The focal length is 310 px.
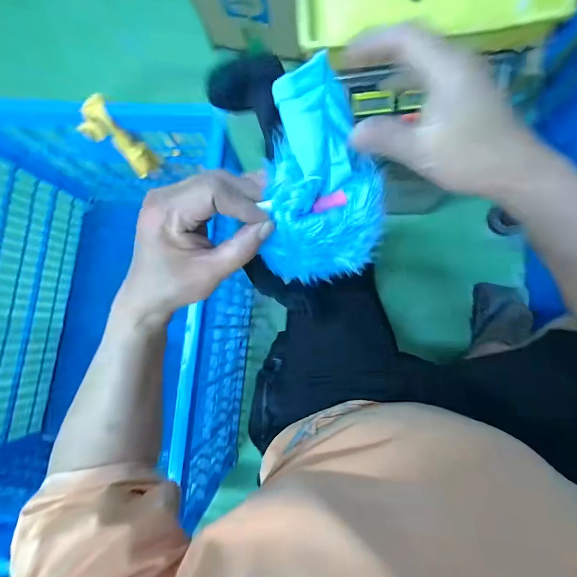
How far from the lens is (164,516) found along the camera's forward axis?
0.940 ft

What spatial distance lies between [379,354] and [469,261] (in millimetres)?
537

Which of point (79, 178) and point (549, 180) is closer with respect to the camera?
point (549, 180)

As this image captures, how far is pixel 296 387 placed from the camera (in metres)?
0.485

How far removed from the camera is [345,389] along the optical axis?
495 millimetres

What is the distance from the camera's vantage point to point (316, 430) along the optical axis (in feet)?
1.228

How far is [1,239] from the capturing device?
2.577ft

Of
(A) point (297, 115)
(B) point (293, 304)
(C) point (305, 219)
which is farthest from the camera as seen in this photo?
(B) point (293, 304)

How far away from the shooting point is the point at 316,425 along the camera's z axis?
1.241 feet

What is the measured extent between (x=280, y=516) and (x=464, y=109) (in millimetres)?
298

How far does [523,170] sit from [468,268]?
0.732m

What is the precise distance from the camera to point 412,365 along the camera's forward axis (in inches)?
19.41

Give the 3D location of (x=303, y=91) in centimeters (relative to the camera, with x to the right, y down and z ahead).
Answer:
(1.1, -12.7, 20.0)

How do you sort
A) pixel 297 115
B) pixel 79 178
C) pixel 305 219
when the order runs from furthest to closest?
pixel 79 178, pixel 305 219, pixel 297 115

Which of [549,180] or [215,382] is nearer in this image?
[549,180]

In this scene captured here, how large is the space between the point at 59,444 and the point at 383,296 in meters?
0.819

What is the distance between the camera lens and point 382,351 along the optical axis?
503mm

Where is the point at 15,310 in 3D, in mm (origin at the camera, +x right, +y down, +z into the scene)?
(-705, 58, 834)

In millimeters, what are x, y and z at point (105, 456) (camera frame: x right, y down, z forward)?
(-165, 154, 293)

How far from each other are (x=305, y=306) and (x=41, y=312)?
0.829 meters

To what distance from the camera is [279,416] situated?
464mm

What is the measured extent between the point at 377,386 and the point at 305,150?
0.401 m

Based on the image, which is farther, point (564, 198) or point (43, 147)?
point (43, 147)
